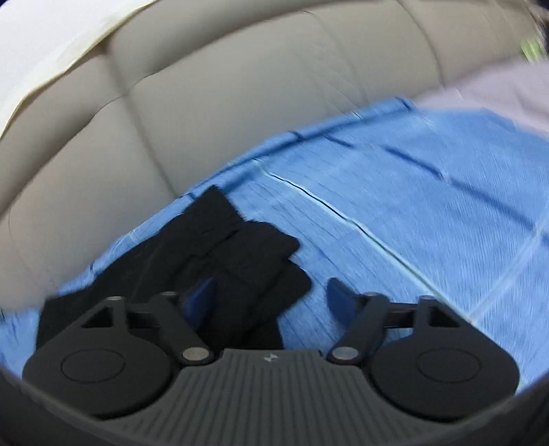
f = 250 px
The spot at pixel x=305, y=7 sits deeper in the scene than the spot at pixel x=274, y=200, by 3.1 inches.
Measured from the camera, the spot at pixel x=400, y=202 is 8.0 inches away.
Comparing the spot at pixel x=380, y=158 and the spot at pixel x=230, y=12, the smaller distance from the camera belongs to the spot at pixel x=380, y=158.
